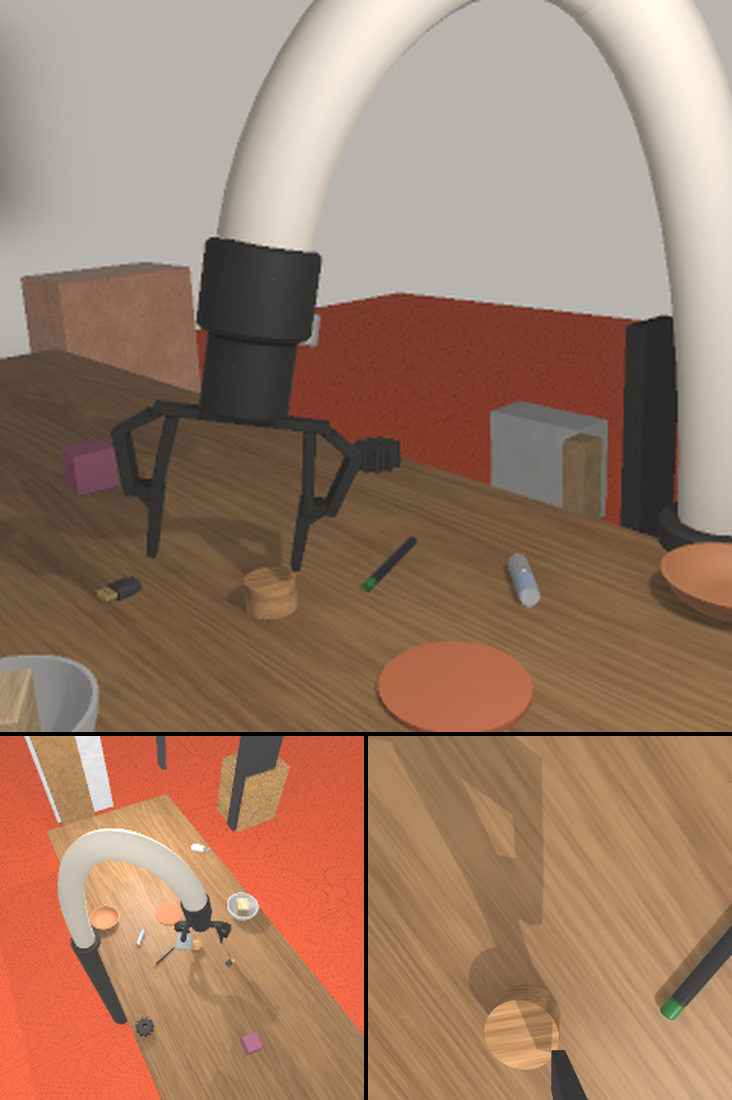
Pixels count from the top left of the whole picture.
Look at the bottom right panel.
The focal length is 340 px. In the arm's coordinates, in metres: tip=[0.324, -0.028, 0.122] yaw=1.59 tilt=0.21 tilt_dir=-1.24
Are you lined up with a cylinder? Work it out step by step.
Cylinder: at (523, 1026)
Going straight down, the gripper lands at: (476, 1024)
Offset right in the image ≈ 0.029 m
Offset up in the image ≈ 0.012 m
Image right, in the arm's axes = (cos(yaw), sin(yaw)) = (cos(1.59), sin(1.59)) = (-0.019, 1.000)
Image up, in the arm's axes = (-sin(yaw), cos(yaw)) = (-1.000, -0.019)
Move = offset right · image right + offset up · image up = 0.029 · (-0.019, 1.000) + 0.012 · (-1.000, -0.019) = (-0.013, 0.029) m
Goal = tip + move = (0.324, -0.028) + (-0.013, 0.029) = (0.311, 0.001) m
Length of the move = √((-0.013)² + 0.029²) = 0.032 m
Lined up (within 0.02 m)? 0.032 ≥ 0.02, so no
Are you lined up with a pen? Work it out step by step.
Pen: at (724, 948)
Going straight down, the gripper lands at: (476, 1024)
Offset right in the image ≈ 0.114 m
Offset up in the image ≈ 0.050 m
Image right, in the arm's axes = (cos(yaw), sin(yaw)) = (cos(1.59), sin(1.59)) = (-0.019, 1.000)
Image up, in the arm's axes = (-sin(yaw), cos(yaw)) = (-1.000, -0.019)
Move = offset right · image right + offset up · image up = 0.114 · (-0.019, 1.000) + 0.050 · (-1.000, -0.019) = (-0.052, 0.113) m
Goal = tip + move = (0.324, -0.028) + (-0.052, 0.113) = (0.272, 0.085) m
Length of the move = √((-0.052)² + 0.113²) = 0.124 m
Lined up (within 0.02 m)? 0.124 ≥ 0.02, so no
